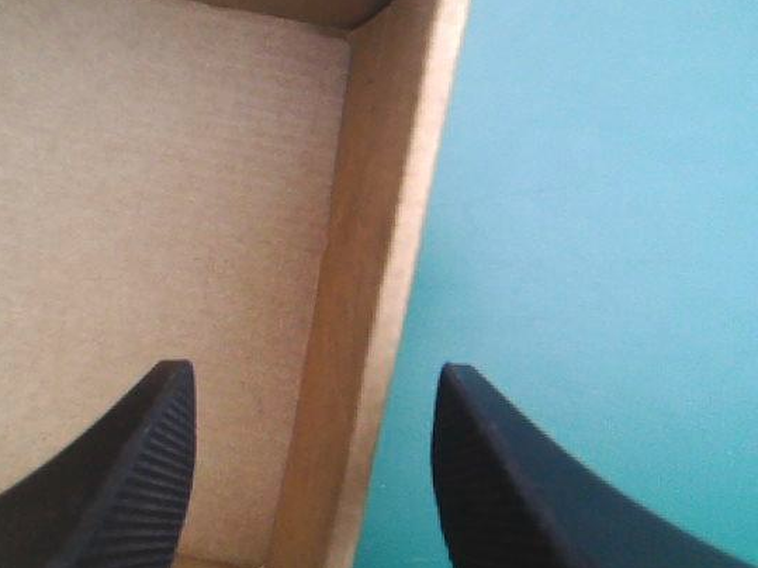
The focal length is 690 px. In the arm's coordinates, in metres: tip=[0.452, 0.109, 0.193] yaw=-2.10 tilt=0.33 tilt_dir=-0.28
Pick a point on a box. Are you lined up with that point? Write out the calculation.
Box: pixel (146, 142)
Where the gripper would land: (326, 358)
Error right in the picture ~ -0.045 m
Error up in the picture ~ 0.050 m
Picture right, in the arm's axes = (cos(yaw), sin(yaw)) = (cos(-2.10), sin(-2.10)) = (-0.505, -0.863)
Picture up, in the arm's axes = (-sin(yaw), cos(yaw)) = (0.863, -0.505)
Move = error right * picture right + error up * picture up = -0.045 * (-0.505, -0.863) + 0.050 * (0.863, -0.505) = (0.066, 0.014) m
Target = tip + move = (0.452, 0.109) + (0.066, 0.014) = (0.518, 0.123) m
Length of the move = sqrt(0.066**2 + 0.014**2) = 0.067 m
Lined up (within 0.02 m)? 0.067 >= 0.02, so no
